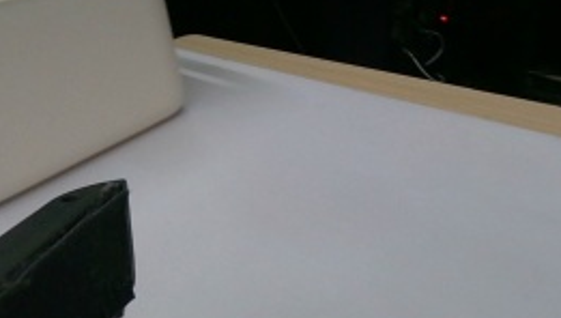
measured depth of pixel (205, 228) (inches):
13
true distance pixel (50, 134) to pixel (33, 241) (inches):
14
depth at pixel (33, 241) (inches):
3
